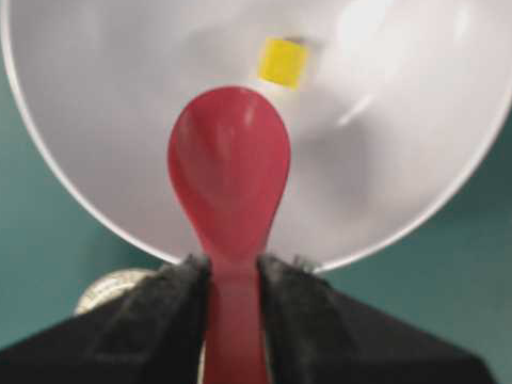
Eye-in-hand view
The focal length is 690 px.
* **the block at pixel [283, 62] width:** 0.6 inches.
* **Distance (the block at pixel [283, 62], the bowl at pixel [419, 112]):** 2.0 inches.
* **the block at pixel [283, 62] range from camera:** 9.4 inches.
